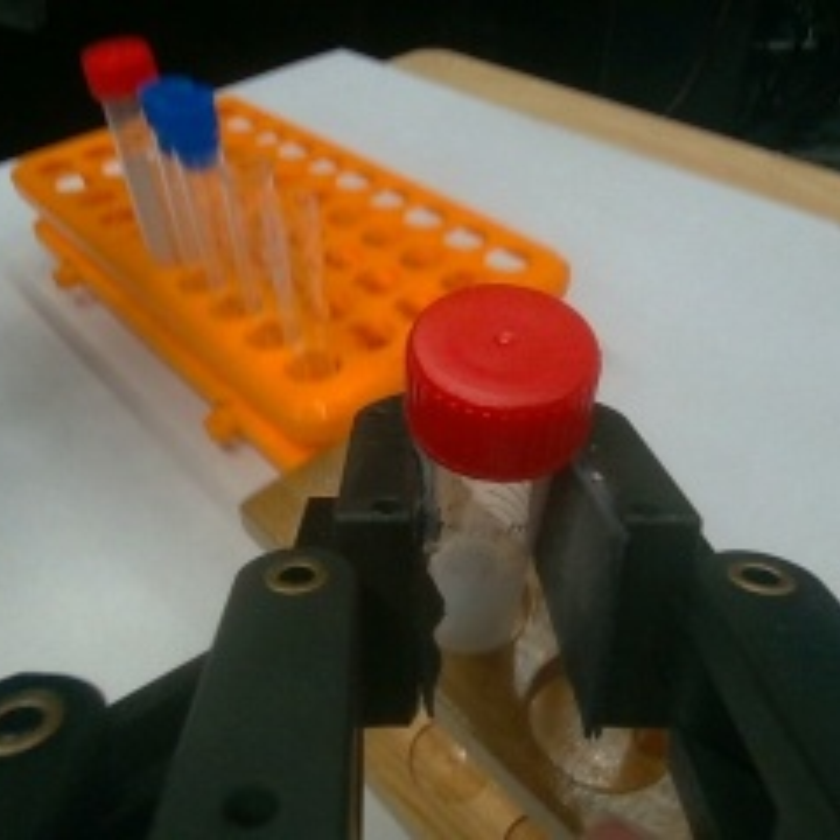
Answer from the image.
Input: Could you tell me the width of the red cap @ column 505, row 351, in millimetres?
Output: 20 mm
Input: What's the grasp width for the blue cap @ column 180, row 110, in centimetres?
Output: 1.8 cm
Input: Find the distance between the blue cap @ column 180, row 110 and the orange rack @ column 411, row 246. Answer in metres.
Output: 0.102 m
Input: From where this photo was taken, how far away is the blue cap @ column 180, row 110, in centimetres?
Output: 21.2 cm
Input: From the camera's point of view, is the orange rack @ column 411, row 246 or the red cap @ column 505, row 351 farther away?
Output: The orange rack
